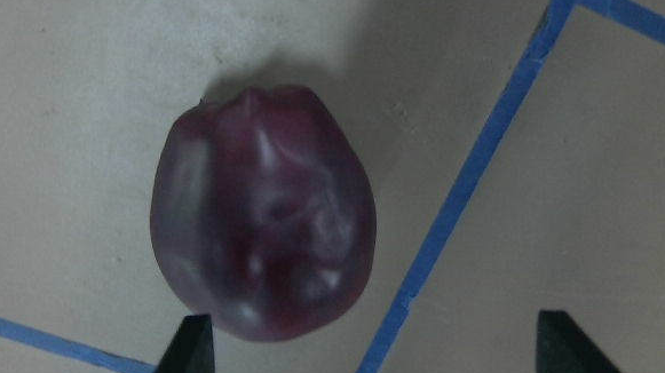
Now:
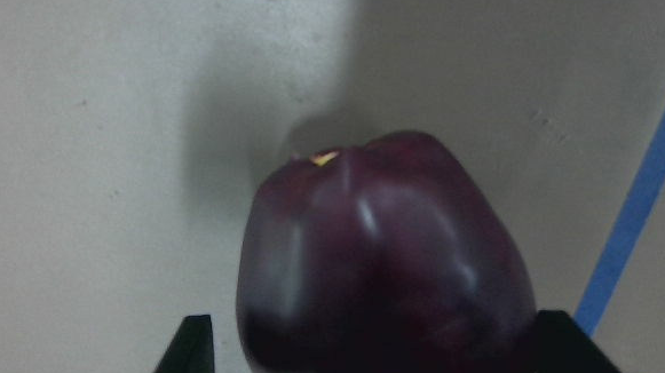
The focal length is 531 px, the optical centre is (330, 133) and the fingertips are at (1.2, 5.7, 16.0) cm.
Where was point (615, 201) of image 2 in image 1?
[446, 184]
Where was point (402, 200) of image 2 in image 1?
[287, 128]
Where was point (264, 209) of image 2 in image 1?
[180, 133]
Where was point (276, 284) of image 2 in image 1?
[184, 187]
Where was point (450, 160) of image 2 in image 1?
[325, 110]
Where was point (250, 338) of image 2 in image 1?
[158, 230]
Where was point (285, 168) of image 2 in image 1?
[200, 105]
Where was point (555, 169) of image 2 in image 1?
[406, 151]
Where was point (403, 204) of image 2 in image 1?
[288, 130]
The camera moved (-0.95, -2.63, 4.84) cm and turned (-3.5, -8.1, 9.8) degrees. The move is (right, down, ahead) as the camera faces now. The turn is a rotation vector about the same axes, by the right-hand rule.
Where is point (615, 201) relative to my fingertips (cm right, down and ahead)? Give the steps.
In image 1: (446, 184)
Lens distortion: small
Without the rotation = (446, 184) rotated by (3.5, 8.1, -9.8) degrees = (532, 125)
Disparity in x = 532 − 615 = -83 px
Pixels from centre = 532 − 330 = 202 px
Depth = (focal length × move right − pixels from centre × move ahead) ÷ disparity = (531 × (-0.95) − 202 × 4.84) ÷ (-83) = (-504.45 − 977.68) ÷ (-83) = -1482.13 ÷ (-83) = 17.9 cm
Right of the camera = (x − centre x) × depth ÷ focal length = (615 − 330) × 17.9 ÷ 531 = 9.6 cm
Down from the camera = (y − centre y) × depth ÷ focal length = (201 − 133) × 17.9 ÷ 531 = 2.3 cm
From the fingertips = (right, down, depth) − fingertips = (9.6, 2.3, 17.9) − (1.2, 5.7, 16.0) = (8.4, -3.4, 1.9) cm
Would closing now pinch that exact spot? no
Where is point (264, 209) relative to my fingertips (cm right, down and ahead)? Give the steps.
In image 1: (180, 133)
Lens distortion: small
Without the rotation = (180, 133) rotated by (3.5, 8.1, -9.8) degrees = (257, 120)
Disparity in y = 120 − 209 = -89 px
Pixels from centre = 120 − 133 = -13 px
Depth = (focal length × move down − pixels from centre × move ahead) ÷ disparity = (531 × (-2.63) − (-13) × 4.84) ÷ (-89) = (-1396.53 − (-62.92)) ÷ (-89) = -1333.61 ÷ (-89) = 15.0 cm
Right of the camera = (x − centre x) × depth ÷ focal length = (264 − 330) × 15.0 ÷ 531 = -1.9 cm
Down from the camera = (y − centre y) × depth ÷ focal length = (209 − 133) × 15.0 ÷ 531 = 2.1 cm
From the fingertips = (right, down, depth) − fingertips = (-1.9, 2.1, 15.0) − (1.2, 5.7, 16.0) = (-3.1, -3.6, -1.0) cm
Would closing now pinch that exact spot? no
